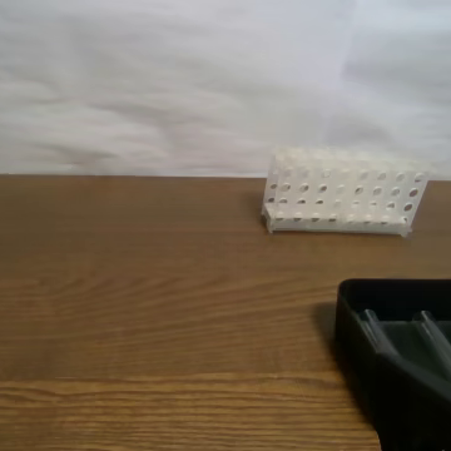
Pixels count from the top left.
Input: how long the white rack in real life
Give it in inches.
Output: 7.0
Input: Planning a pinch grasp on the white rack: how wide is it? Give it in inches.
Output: 3.7
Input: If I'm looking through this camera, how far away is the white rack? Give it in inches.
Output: 18.6
